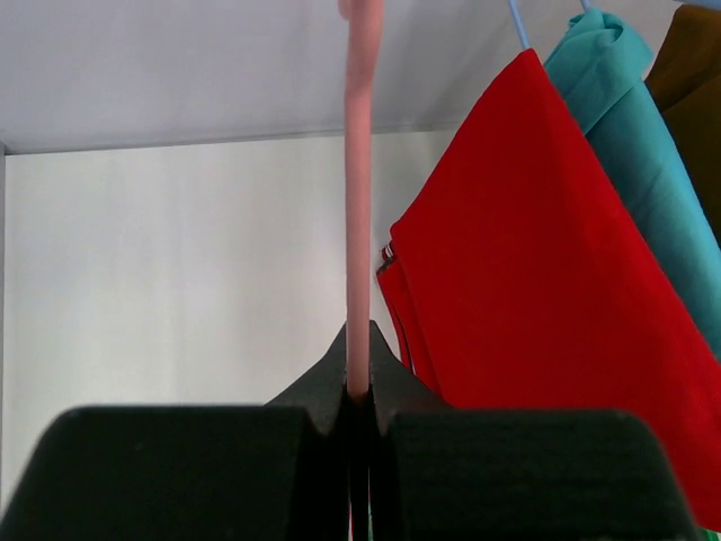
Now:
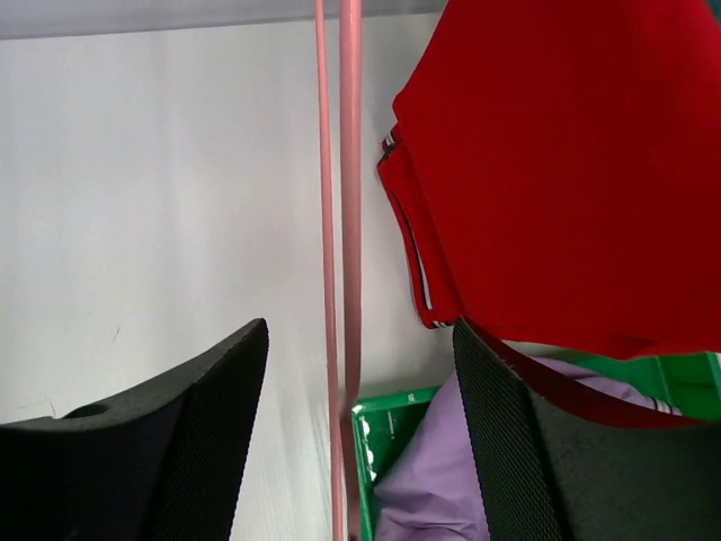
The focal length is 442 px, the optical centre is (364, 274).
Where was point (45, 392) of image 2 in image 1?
hidden
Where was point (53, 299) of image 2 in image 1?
[75, 388]
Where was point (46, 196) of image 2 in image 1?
[78, 292]
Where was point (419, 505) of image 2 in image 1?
out of view
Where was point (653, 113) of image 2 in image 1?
[597, 303]
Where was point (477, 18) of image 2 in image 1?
[460, 186]
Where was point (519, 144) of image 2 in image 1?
[495, 294]
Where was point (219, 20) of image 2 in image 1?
[242, 137]
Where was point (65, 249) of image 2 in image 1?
[90, 342]
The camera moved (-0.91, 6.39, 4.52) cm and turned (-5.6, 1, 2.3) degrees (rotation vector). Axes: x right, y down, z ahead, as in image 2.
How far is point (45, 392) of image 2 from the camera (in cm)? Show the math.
Match in image 1: hidden, so can't triangulate
Depth ~ 40.6 cm
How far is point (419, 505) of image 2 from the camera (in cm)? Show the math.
Match in image 1: out of view, so can't triangulate
Depth ~ 38.7 cm
